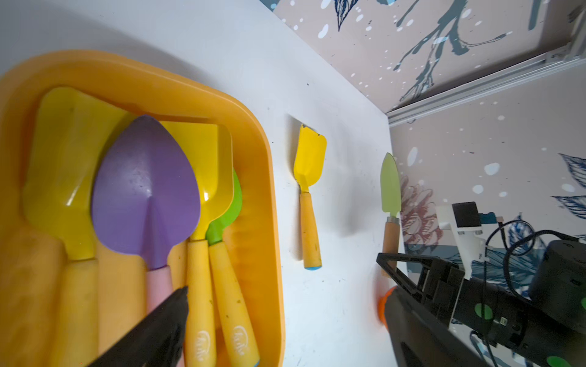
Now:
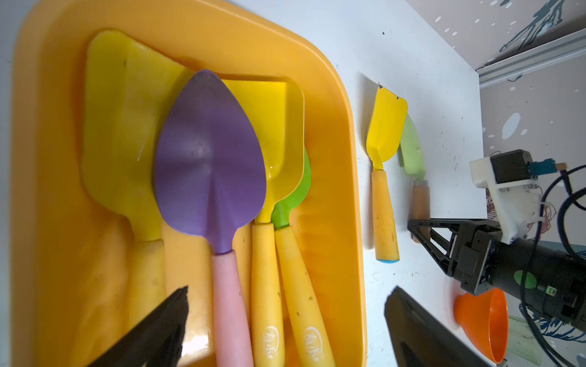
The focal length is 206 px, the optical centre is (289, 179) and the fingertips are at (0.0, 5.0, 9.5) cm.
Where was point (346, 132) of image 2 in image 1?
[266, 164]
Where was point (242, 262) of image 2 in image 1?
[177, 275]
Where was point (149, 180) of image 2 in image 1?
[87, 206]
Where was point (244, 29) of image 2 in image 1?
[178, 87]
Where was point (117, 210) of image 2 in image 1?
[52, 233]
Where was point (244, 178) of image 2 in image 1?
[180, 202]
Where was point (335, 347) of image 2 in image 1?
[261, 343]
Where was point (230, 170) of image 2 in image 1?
[168, 195]
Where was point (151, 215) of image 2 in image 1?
[86, 237]
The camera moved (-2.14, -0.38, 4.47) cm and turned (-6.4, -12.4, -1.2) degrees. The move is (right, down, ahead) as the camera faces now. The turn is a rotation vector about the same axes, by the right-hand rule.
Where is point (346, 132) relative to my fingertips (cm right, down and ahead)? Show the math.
Same point in image 1: (266, 164)
Lens distortion: small
With the camera's turn undone = (266, 164) rotated by (6.4, 12.4, 1.2) degrees = (311, 140)
Parallax in x = 311 − 346 = -35 px
Pixels from centre = 311 − 289 = 22 px
Depth = (focal length × move right − pixels from centre × move ahead) / parallax = (206 × (-2.14) − 22 × 4.47) / (-35) = (-440.84 − 98.34) / (-35) = -539.18 / (-35) = 15.4 cm
Right of the camera ≈ 4.3 cm
Down from the camera ≈ -3.3 cm
From the fingertips = (right, down, depth) − fingertips = (4.3, -3.3, 15.4) − (0.0, 5.0, 9.5) = (4.3, -8.3, 5.9) cm
Would closing now pinch that exact spot? no
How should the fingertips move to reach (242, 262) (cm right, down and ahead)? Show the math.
Same point in image 1: (177, 275)
Lens distortion: small, but non-square pixels can throw off triangulation
Depth ≈ 16.5 cm
Right of the camera ≈ -3.8 cm
Down from the camera ≈ 6.2 cm
From the fingertips = (right, down, depth) − fingertips = (-3.8, 6.2, 16.5) − (0.0, 5.0, 9.5) = (-3.8, 1.2, 7.0) cm
Would closing now pinch that exact spot? no
